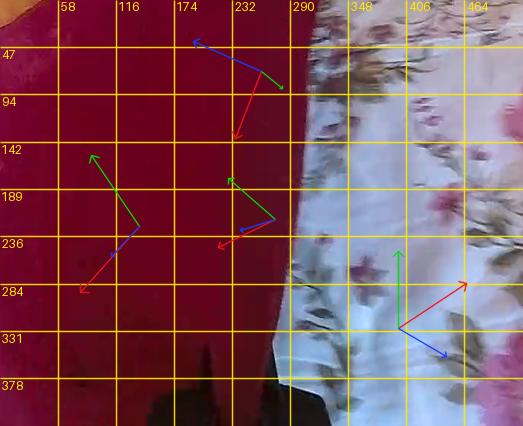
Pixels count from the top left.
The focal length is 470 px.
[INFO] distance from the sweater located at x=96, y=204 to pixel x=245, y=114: 0.090 metres.
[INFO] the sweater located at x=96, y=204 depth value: 0.233 metres.
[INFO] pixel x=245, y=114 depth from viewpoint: 0.232 metres.
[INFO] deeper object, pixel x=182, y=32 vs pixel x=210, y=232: Pixel x=182, y=32.
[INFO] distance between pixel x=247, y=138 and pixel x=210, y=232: 0.054 metres.
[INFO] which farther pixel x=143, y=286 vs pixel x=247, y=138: Pixel x=247, y=138.
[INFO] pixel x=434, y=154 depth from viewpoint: 0.195 metres.
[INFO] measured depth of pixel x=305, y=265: 0.182 metres.
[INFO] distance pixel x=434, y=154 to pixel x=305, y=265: 0.076 metres.
